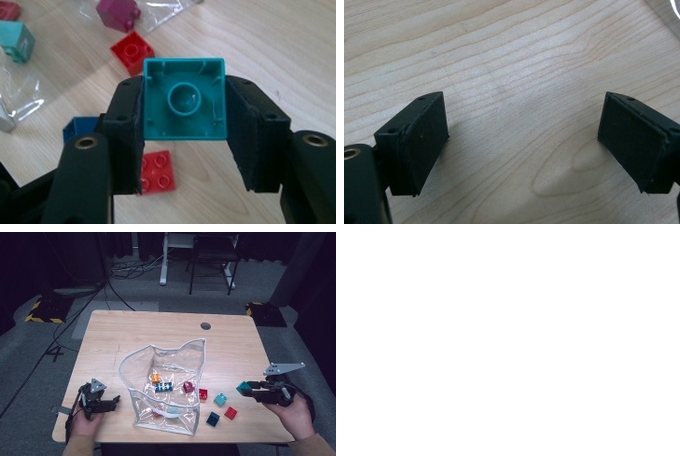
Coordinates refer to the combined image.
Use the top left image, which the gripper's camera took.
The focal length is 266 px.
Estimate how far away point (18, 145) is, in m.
0.251
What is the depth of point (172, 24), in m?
0.289
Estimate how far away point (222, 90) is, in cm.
10.1
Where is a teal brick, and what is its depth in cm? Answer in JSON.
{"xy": [184, 99], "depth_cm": 10.9}
